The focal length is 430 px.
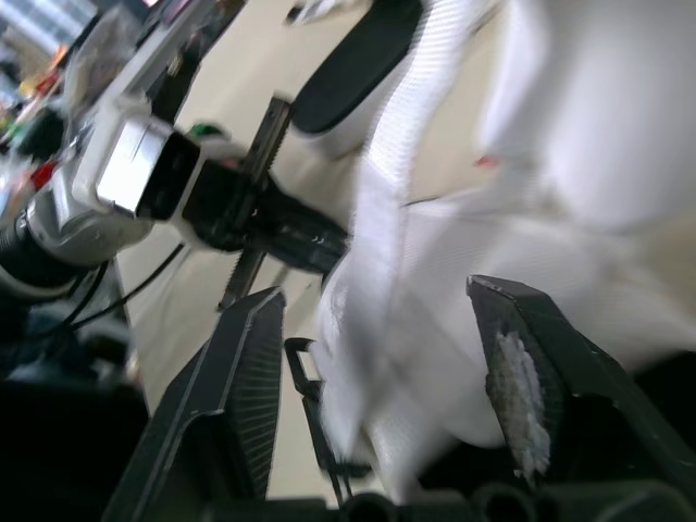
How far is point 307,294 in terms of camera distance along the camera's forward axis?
9.87 inches

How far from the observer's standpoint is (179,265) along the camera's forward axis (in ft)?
1.187

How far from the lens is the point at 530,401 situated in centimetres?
7.2

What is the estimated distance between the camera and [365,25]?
0.319 m

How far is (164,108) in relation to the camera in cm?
19.3

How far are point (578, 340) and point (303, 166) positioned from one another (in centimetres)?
27.0

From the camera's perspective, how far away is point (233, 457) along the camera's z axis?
6.6cm

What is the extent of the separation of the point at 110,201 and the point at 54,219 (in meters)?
0.128

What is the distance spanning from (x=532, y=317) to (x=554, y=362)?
0.011 m

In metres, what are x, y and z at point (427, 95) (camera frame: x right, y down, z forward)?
(0.015, -0.033, 0.081)

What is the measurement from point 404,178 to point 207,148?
6.41 inches

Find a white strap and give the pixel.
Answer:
[397,163]

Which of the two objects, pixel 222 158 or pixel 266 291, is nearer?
pixel 266 291

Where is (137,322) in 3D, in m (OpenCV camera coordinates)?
(-0.182, 0.049, 0.362)

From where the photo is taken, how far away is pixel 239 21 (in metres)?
0.609

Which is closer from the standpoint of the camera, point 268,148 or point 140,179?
point 140,179

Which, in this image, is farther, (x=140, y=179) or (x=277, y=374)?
(x=140, y=179)

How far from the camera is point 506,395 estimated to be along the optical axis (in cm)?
8.2
